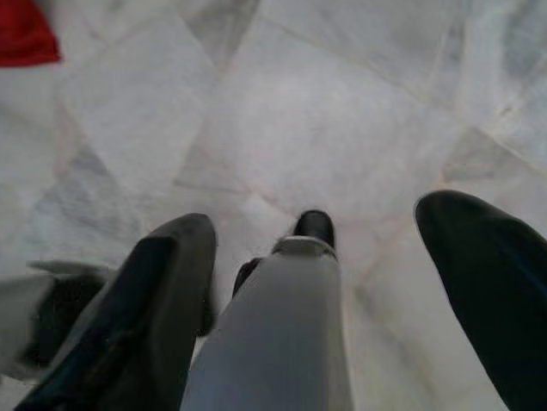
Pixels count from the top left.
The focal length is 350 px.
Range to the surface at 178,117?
Depth: 0.638 m.

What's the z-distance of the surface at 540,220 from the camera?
Roughly 0.558 m from the viewpoint.

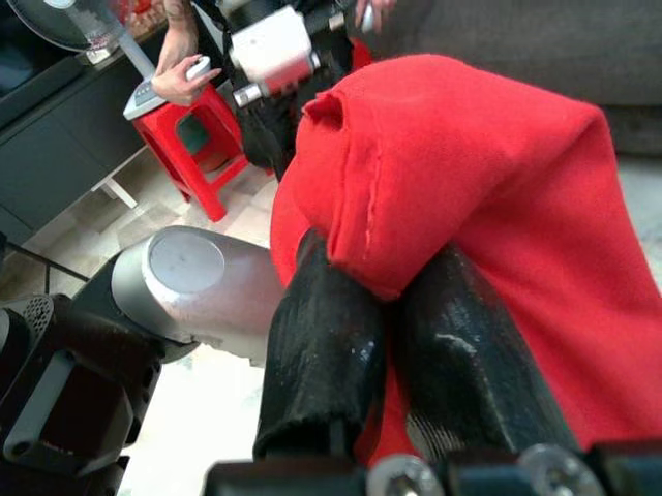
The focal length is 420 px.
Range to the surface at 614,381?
Depth: 0.090 m.

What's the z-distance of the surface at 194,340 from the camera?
Roughly 0.302 m from the viewpoint.

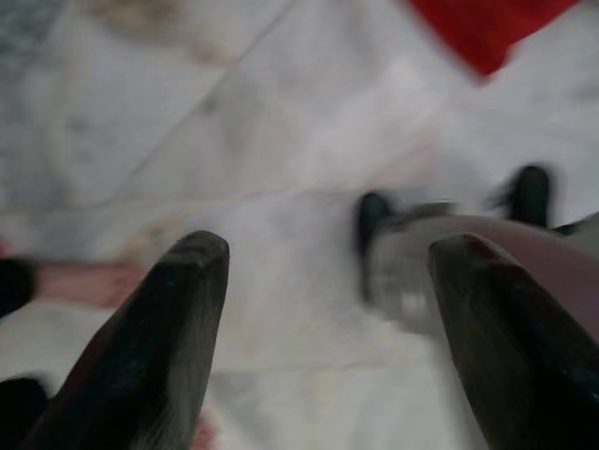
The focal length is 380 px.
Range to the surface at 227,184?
Depth: 0.603 m.

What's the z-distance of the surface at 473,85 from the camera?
Roughly 0.572 m from the viewpoint.

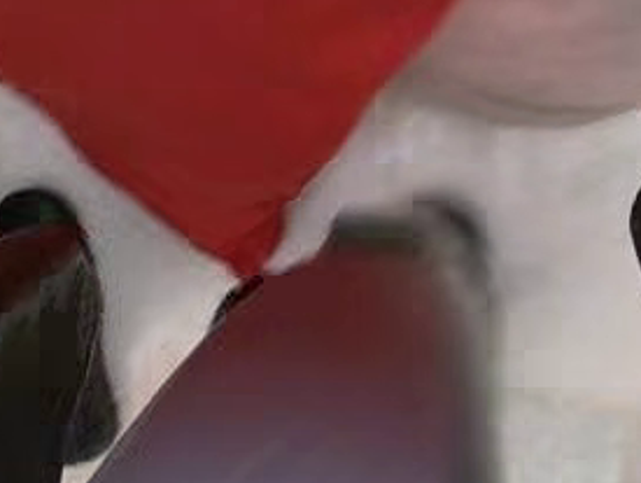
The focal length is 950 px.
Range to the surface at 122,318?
Depth: 0.651 m.

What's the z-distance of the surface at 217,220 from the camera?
Roughly 0.549 m from the viewpoint.

